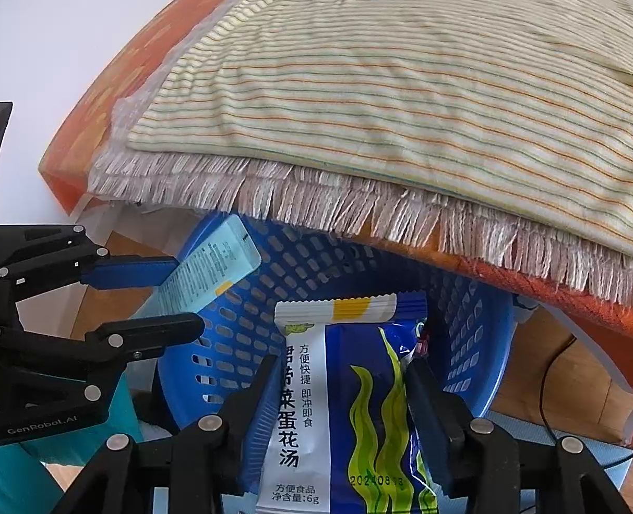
distance from the orange tablecloth @ (139, 68) to the tube @ (206, 271)?
Answer:
Roughly 0.461 metres
Find the distance between the orange tablecloth @ (139, 68) and the camera.
Answer:
Roughly 0.398 metres
Does the camera see point (289, 400) from a shorter distance than the tube @ (206, 271)? True or false?
Answer:
True
is point (500, 150) nearer to camera compared to point (533, 396)
True or false?
Answer:
True
